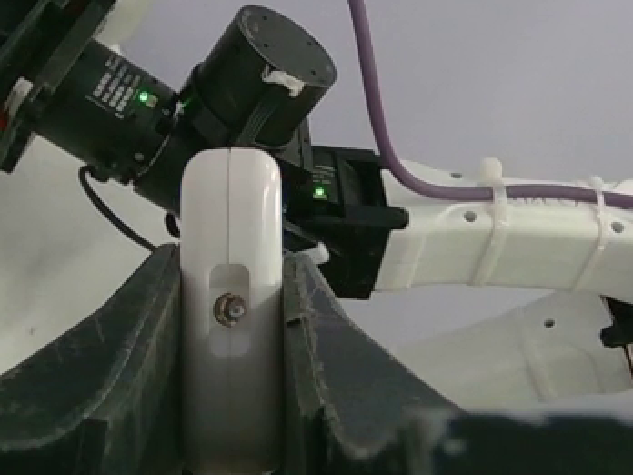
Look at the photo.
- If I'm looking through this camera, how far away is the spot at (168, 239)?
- 75.5 cm
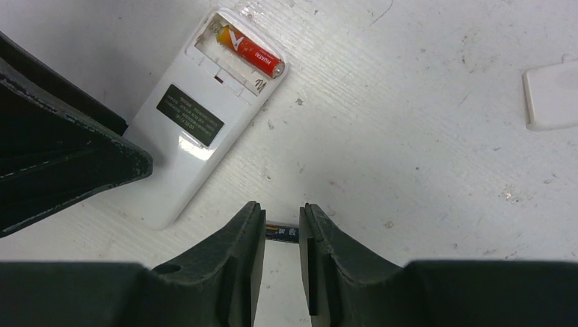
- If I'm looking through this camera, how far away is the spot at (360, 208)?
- 20.3 cm
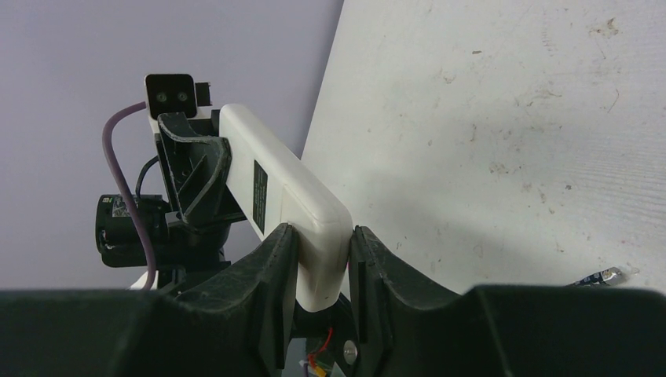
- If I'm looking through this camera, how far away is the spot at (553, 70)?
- 29.4 cm
